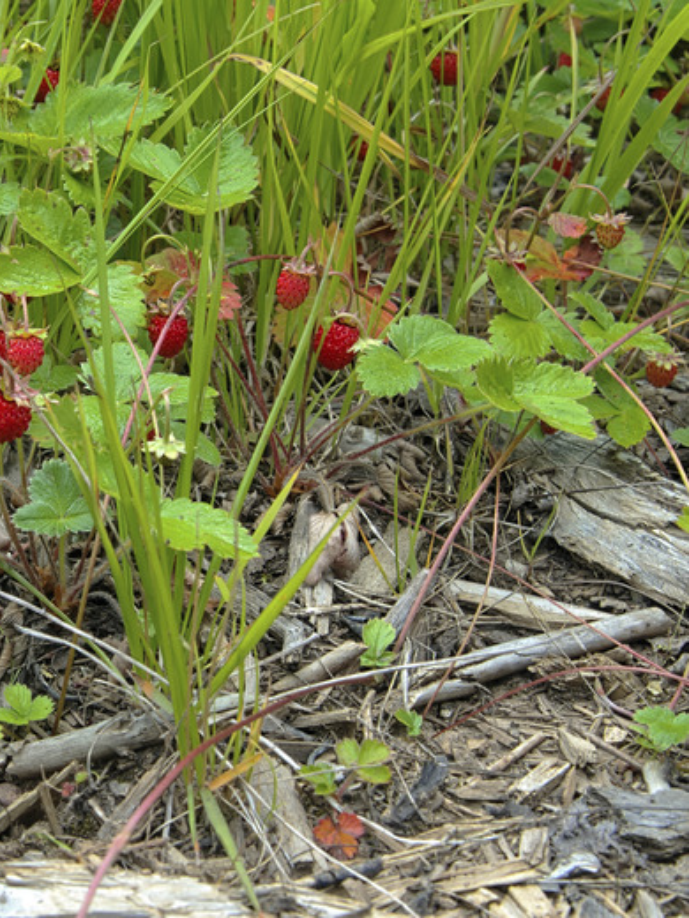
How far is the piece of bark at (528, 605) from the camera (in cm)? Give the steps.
Edge pixels: (448, 582), (605, 617)
Physical size ≈ 3.8 cm
Apparent size = sqrt((605 - 448)^2 + (617 - 582)^2) = 161 px
Focal length ≈ 3460 px
Depth = focal length * physical size / apparent size = 3460 * 3.8 / 161 = 81.7 cm
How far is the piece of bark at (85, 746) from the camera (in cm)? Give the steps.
Edge pixels: (6, 770), (162, 722)
Physical size ≈ 3.7 cm
Apparent size = sqrt((162 - 6)^2 + (770 - 722)^2) = 163 px
Depth = focal length * physical size / apparent size = 3460 * 3.7 / 163 = 78.5 cm
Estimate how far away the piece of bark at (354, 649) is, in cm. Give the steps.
Edge pixels: (274, 690), (430, 571)
Physical size ≈ 4.6 cm
Apparent size = sqrt((430 - 274)^2 + (690 - 571)^2) = 196 px
Depth = focal length * physical size / apparent size = 3460 * 4.6 / 196 = 81.2 cm
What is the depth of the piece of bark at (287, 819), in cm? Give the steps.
Edge pixels: (266, 753), (315, 869)
Physical size ≈ 2.8 cm
Apparent size = sqrt((315 - 266)^2 + (869 - 753)^2) = 126 px
Depth = focal length * physical size / apparent size = 3460 * 2.8 / 126 = 76.9 cm
